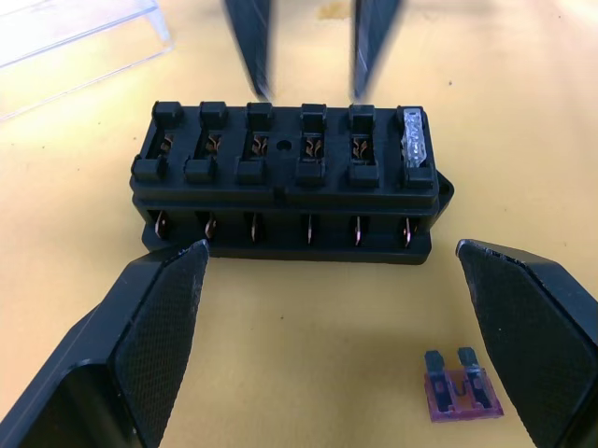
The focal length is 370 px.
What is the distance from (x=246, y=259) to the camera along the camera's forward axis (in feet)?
0.403

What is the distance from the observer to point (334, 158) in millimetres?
108

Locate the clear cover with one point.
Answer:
(75,37)

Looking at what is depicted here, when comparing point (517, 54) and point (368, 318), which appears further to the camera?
point (517, 54)

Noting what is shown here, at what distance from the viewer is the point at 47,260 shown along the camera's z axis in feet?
0.405

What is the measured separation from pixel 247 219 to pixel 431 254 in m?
0.060

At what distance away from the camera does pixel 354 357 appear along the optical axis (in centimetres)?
10.4

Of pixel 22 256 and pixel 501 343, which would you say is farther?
pixel 22 256

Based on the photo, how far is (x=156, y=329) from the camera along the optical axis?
68 mm

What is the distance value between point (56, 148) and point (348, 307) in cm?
13.4

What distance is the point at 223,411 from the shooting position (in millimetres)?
98

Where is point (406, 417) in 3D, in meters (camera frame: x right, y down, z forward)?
(0.028, 0.051, 0.095)

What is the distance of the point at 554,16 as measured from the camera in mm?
188

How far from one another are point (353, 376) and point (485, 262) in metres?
0.046

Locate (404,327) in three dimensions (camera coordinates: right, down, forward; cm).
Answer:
(3.1, 3.1, 10.8)

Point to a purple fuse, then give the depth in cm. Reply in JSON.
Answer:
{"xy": [462, 385], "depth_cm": 9.4}

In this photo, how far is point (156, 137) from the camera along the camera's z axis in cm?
11.5

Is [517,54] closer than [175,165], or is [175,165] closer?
[175,165]

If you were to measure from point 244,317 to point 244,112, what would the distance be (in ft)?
0.212
